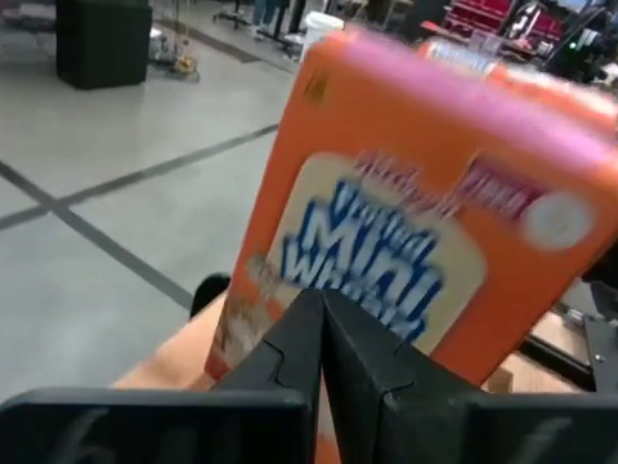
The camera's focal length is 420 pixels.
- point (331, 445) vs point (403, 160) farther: point (331, 445)
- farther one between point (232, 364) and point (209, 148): point (209, 148)
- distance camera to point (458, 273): 9.7 cm
